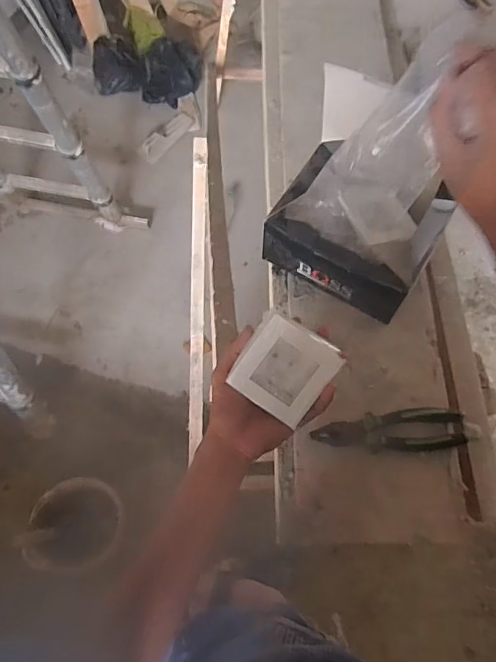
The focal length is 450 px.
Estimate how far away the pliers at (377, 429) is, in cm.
56.4
